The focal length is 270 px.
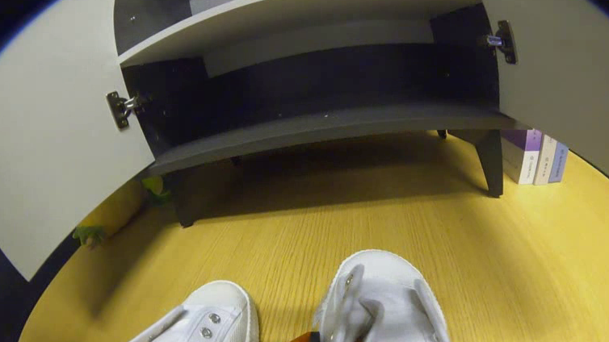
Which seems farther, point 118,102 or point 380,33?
point 380,33

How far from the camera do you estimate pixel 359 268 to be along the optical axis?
155mm

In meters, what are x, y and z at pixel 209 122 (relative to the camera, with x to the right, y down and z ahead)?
(-0.198, -0.123, 0.515)

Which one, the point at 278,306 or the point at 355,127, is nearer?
the point at 278,306

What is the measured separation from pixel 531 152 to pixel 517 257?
7.90 inches

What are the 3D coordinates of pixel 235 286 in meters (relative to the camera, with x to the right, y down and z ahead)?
(-0.064, 0.114, 0.203)

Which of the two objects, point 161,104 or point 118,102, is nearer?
point 118,102

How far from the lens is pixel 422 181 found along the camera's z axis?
0.36 metres

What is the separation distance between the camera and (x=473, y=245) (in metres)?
0.22

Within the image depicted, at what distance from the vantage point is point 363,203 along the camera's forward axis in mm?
338

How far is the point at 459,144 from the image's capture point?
45.9 centimetres

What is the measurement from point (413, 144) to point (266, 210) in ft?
1.07

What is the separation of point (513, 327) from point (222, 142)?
378 millimetres

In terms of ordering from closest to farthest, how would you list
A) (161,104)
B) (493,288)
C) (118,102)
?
(493,288)
(118,102)
(161,104)

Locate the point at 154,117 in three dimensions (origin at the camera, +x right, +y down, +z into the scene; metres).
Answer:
(-0.230, -0.105, 0.350)

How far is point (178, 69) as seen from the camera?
422mm

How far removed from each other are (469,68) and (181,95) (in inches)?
19.07

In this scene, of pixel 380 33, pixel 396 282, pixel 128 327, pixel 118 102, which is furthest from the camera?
pixel 380 33

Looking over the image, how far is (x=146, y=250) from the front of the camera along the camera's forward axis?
1.155 ft

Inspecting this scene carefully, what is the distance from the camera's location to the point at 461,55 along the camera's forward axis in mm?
334

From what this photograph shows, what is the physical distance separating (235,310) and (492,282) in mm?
230

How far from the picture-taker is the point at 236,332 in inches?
6.10

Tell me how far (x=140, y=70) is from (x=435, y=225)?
0.47m
